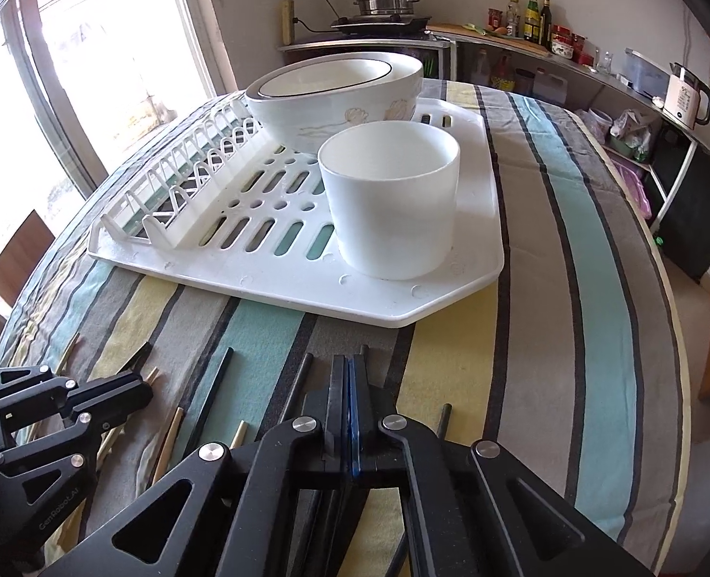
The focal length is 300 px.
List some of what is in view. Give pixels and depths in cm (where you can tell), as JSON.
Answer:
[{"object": "white drying rack", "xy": [299, 294], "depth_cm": 15.2}, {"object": "white cylindrical cup", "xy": [390, 207], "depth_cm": 11.8}, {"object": "black chopstick", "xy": [365, 350]}]

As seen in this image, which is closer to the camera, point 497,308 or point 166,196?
point 497,308

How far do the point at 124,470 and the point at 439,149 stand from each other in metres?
0.256

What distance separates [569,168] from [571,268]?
0.473 ft

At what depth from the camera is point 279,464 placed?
0.061 m

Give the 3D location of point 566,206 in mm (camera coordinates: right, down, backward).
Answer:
(177, -69, -195)

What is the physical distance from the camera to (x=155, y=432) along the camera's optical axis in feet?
0.411

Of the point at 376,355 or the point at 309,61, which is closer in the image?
the point at 376,355

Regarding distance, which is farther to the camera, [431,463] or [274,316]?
[274,316]

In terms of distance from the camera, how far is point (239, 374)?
0.144 m

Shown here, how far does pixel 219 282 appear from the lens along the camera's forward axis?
164 mm

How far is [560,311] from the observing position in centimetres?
14.6

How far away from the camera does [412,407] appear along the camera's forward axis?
0.422ft

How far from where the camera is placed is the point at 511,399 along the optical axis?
123 millimetres

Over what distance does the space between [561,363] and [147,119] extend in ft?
13.269

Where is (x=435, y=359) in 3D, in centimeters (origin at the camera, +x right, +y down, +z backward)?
(4.0, 3.5, -14.1)

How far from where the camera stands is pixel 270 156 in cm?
26.4

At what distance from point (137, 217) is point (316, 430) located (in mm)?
278
